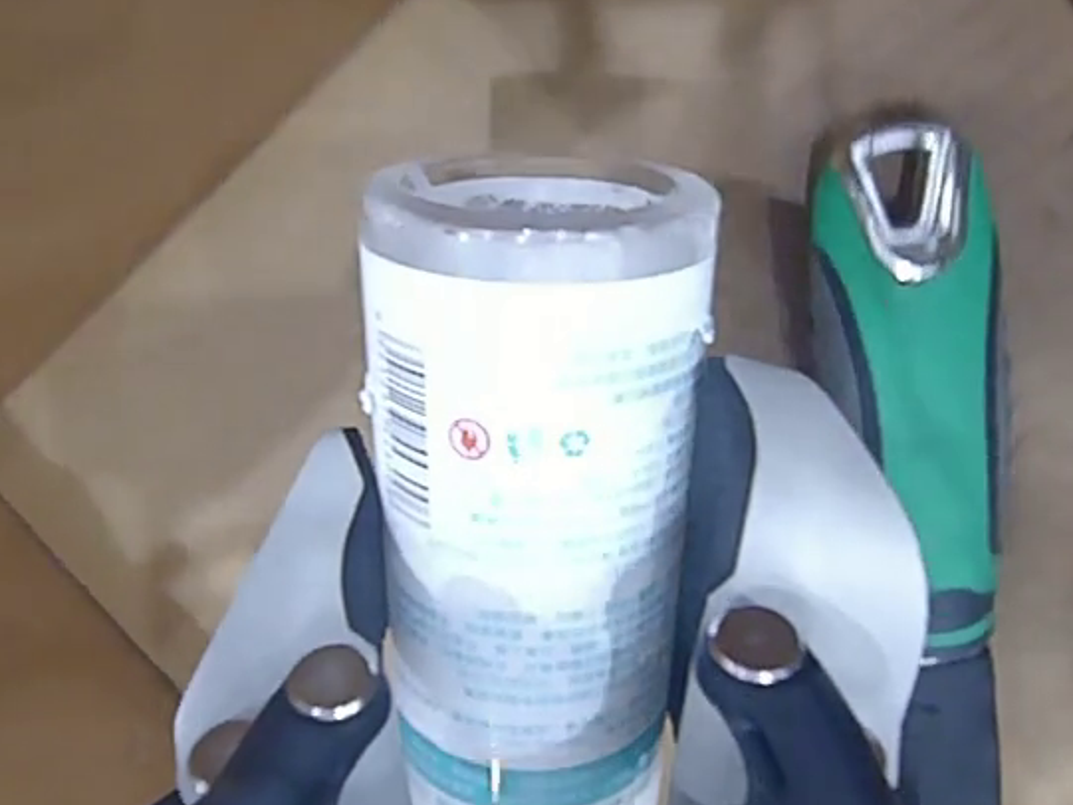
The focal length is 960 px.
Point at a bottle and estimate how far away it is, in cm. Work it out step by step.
Pixel: (536, 304)
Edge pixels: (389, 579), (672, 596)
Span in pixels = √((672 - 389)² + (596 - 579)²) = 284 px
Real span ≈ 3.6 cm
Distance from the camera = focal length · real span / span in pixels = 960 · 3.6 / 284 = 12.2 cm
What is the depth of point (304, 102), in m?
0.186
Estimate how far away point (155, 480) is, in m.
0.215
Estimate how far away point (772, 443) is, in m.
0.110
